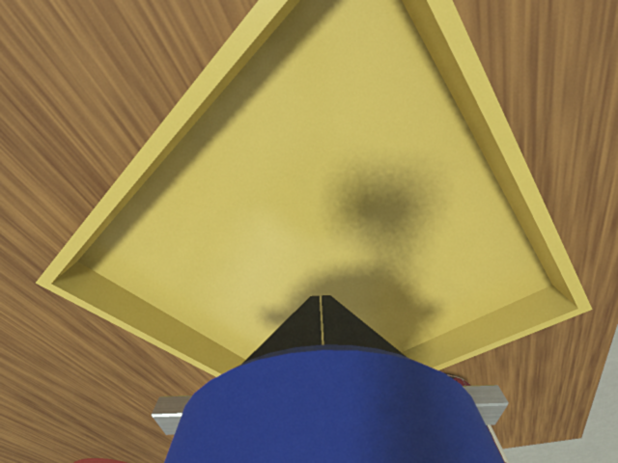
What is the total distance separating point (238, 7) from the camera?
0.09 m

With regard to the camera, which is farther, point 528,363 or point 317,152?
point 528,363

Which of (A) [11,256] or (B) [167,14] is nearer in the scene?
(B) [167,14]

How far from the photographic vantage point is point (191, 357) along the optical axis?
168 millimetres

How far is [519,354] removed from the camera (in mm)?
199

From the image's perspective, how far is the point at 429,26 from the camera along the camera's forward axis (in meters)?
0.08

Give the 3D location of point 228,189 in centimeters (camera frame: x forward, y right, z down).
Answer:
(12.5, -3.8, -2.0)

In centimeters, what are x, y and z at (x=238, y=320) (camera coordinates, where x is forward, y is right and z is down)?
(17.6, -4.7, 5.9)

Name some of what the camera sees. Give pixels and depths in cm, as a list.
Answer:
- tray (327, 196): 12.7 cm

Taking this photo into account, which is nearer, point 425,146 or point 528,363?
point 425,146

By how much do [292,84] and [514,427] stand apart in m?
0.37

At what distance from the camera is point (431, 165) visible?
119mm

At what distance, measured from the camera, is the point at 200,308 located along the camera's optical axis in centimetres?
16.9

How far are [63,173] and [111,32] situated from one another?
0.07m

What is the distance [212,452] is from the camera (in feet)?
0.15

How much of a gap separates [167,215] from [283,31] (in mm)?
96

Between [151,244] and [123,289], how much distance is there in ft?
0.14

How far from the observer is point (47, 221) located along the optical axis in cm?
13.9
